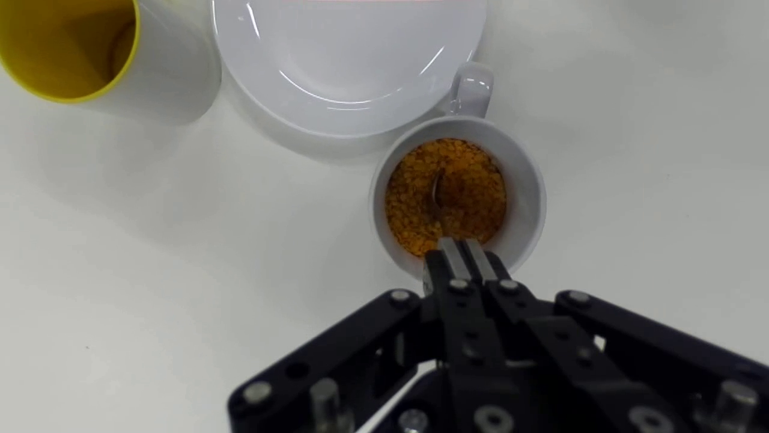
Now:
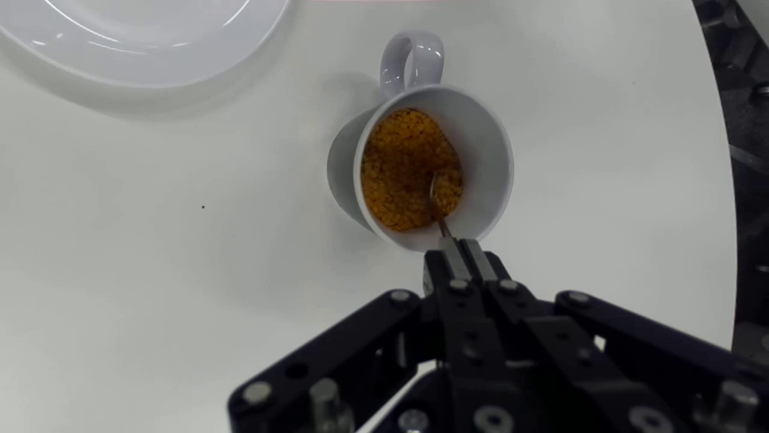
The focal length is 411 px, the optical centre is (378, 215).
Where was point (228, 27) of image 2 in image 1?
[416, 81]
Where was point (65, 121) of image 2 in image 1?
[286, 165]
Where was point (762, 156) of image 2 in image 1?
out of view
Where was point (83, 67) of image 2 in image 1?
[303, 123]
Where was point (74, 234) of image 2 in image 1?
[285, 257]
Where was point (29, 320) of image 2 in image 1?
[250, 324]
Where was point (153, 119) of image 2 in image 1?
[350, 162]
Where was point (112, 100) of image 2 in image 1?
[320, 148]
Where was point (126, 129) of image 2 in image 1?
[329, 171]
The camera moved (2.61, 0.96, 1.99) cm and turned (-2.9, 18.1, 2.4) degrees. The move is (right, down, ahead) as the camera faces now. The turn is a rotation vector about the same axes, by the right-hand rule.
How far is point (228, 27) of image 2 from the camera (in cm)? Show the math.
Same point in image 1: (416, 81)
Lens distortion: small
Corrected for the turn = (416, 81) rotated by (2.9, -18.1, -2.4) degrees = (278, 55)
Shift in x = 278 − 228 = 50 px
Pixels from centre = 278 − 378 = -100 px
Depth = (focal length × move right − pixels from centre × move ahead) / shift = (411 × 2.61 − (-100) × 1.99) / 50 = (1072.71 − (-199)) / 50 = 1271.71 / 50 = 25.4 cm
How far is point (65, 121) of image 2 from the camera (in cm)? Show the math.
Same point in image 1: (286, 165)
Lens distortion: small
Corrected for the turn = (286, 165) rotated by (2.9, -18.1, -2.4) degrees = (129, 143)
Shift in x = 129 − 65 = 64 px
Pixels from centre = 129 − 378 = -249 px
Depth = (focal length × move right − pixels from centre × move ahead) / shift = (411 × 2.61 − (-249) × 1.99) / 64 = (1072.71 − (-495.51)) / 64 = 1568.22 / 64 = 24.5 cm
